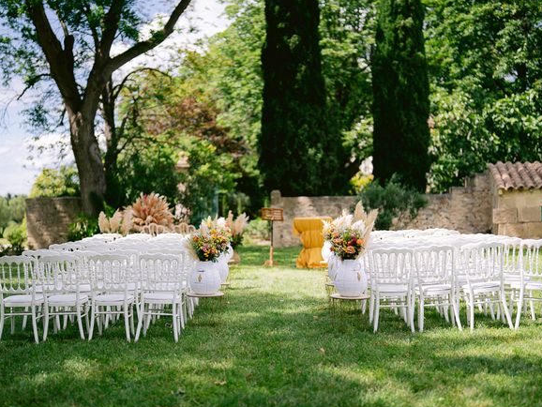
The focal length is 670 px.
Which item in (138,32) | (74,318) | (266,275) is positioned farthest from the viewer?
(138,32)

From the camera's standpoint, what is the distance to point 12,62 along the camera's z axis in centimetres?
1906

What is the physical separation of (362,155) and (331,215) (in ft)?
18.8

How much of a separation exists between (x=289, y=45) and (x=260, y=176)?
14.0 feet

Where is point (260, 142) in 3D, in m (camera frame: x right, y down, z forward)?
(-0.35, -2.01, 21.90)

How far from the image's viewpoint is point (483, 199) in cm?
2073

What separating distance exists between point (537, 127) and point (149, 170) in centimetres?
1263

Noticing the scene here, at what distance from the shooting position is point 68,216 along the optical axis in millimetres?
20035

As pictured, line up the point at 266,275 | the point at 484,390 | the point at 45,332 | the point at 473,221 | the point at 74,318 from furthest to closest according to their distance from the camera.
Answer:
the point at 473,221 → the point at 266,275 → the point at 74,318 → the point at 45,332 → the point at 484,390

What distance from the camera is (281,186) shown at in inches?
838

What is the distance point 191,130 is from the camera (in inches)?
1047

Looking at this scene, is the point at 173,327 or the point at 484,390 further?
the point at 173,327

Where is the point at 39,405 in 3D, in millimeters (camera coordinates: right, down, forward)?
(-1635, 1429, 4710)

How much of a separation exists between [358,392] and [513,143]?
1898 cm

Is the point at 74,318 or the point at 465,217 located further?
the point at 465,217

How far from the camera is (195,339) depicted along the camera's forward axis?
707 centimetres

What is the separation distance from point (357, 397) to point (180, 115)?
2225 centimetres

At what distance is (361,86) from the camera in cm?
2573

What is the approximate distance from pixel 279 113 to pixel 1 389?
16717 mm

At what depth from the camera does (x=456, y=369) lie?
18.1 feet

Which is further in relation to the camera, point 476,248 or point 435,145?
point 435,145

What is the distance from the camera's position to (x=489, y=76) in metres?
24.5

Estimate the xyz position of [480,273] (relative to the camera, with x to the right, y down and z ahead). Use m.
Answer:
(2.49, 0.83, 7.96)
